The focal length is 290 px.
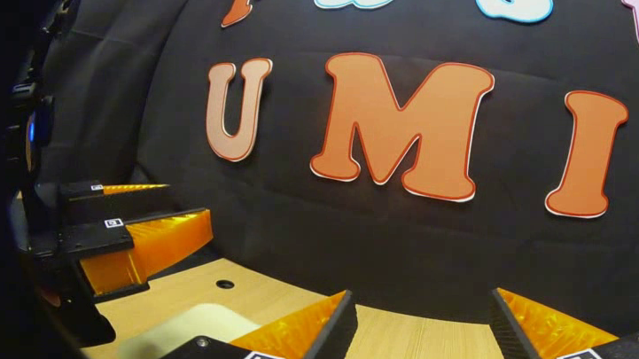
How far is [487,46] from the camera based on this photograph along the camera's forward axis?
0.43 meters

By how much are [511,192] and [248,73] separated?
28.20 inches

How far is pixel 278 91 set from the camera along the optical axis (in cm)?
67.1

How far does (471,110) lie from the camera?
1.515ft

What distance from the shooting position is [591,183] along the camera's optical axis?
1.185ft

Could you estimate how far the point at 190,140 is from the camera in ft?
2.75

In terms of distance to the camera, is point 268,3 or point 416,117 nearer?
point 416,117

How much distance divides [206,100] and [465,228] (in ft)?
2.64

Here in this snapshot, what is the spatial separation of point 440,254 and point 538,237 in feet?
0.70

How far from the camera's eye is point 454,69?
1.544 feet

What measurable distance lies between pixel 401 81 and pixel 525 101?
25.4 centimetres

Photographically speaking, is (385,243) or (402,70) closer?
(402,70)

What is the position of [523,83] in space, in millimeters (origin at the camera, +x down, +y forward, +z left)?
(-215, 410, -375)

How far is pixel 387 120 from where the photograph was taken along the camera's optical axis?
0.54 meters

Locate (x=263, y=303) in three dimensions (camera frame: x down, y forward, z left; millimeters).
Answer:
(345, 653, 166)

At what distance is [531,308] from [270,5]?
91.5cm

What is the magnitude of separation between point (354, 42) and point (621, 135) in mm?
638

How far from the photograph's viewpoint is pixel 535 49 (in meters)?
0.39

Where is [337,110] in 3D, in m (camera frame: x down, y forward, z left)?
(-0.166, 0.594, -0.033)

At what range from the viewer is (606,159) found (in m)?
0.34

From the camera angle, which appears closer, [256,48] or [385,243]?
[385,243]
